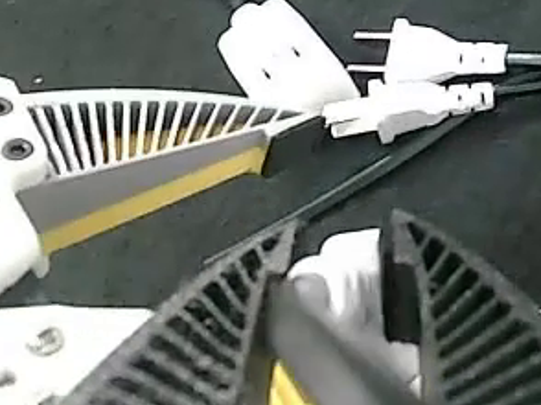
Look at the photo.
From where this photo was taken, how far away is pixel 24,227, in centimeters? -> 18.2 centimeters
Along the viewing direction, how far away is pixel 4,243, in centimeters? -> 17.9 centimeters
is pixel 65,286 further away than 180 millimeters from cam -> yes
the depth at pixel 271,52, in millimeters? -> 277 millimeters
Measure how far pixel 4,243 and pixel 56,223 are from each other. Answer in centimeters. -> 1.4 centimeters
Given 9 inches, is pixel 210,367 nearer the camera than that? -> yes
